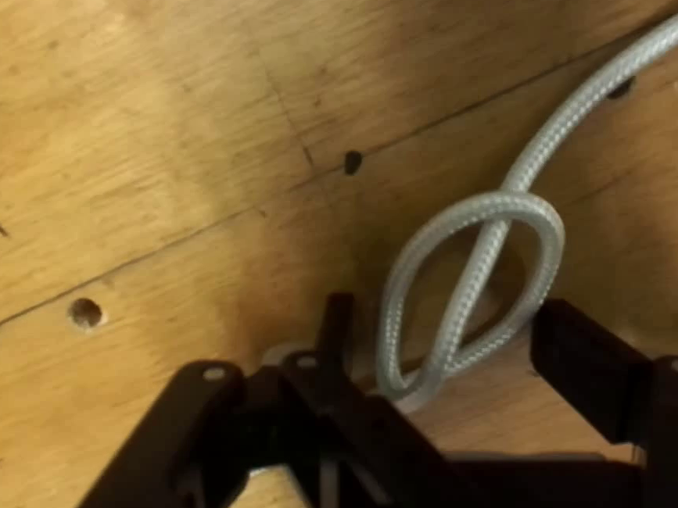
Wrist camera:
- camera-to-pixel (44,494) distance: 0.19 meters
- camera-to-pixel (512,184) distance: 0.15 meters
- camera-to-pixel (595,256) distance: 0.16 meters
- camera-to-pixel (187,401) distance: 0.11 meters
- camera-to-pixel (99,427) distance: 0.18 meters
- camera-to-pixel (421,99) distance: 0.15 meters
